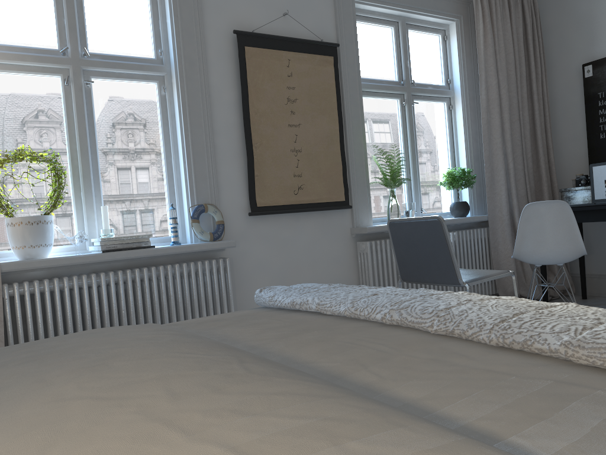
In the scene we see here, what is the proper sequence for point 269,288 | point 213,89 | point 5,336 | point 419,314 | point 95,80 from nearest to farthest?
1. point 419,314
2. point 269,288
3. point 5,336
4. point 95,80
5. point 213,89

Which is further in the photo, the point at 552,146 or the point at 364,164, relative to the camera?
the point at 552,146

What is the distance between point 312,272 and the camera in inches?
138

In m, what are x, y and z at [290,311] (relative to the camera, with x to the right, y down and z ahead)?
(-0.04, 0.23, 1.59)

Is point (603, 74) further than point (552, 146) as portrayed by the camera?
No

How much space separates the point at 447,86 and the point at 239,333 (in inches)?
144

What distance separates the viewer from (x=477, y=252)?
4157mm

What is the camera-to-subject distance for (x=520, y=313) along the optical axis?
3.35 feet

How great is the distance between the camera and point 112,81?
2971 mm

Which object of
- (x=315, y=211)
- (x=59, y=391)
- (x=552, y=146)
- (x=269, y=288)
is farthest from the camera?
(x=552, y=146)

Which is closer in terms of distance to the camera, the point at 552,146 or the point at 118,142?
the point at 118,142

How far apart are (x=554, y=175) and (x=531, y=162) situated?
283 millimetres

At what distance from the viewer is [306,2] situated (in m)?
3.53

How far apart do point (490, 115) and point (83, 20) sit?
9.83ft

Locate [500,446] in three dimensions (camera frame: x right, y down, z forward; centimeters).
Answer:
(23, 24, 61)

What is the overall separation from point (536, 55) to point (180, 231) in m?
3.39

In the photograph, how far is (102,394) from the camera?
2.31 ft

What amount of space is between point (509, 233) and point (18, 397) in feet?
13.1

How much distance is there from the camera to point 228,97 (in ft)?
10.5

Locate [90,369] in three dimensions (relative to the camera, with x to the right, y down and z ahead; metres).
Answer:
(-0.33, 0.21, 0.82)

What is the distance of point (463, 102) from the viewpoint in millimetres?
4316

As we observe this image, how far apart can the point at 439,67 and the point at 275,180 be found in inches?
77.3

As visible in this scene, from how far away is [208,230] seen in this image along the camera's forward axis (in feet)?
10.2
